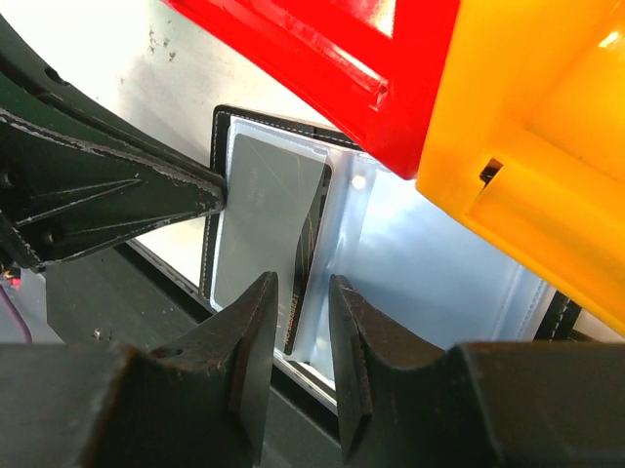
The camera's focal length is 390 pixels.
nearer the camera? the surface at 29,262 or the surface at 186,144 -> surface at 29,262
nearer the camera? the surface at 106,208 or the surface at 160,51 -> surface at 106,208
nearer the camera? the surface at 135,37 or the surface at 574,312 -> surface at 574,312
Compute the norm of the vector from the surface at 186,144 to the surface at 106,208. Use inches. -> 2
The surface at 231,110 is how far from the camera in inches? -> 7
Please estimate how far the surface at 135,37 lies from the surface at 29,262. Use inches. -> 5
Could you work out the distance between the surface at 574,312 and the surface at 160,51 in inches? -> 8
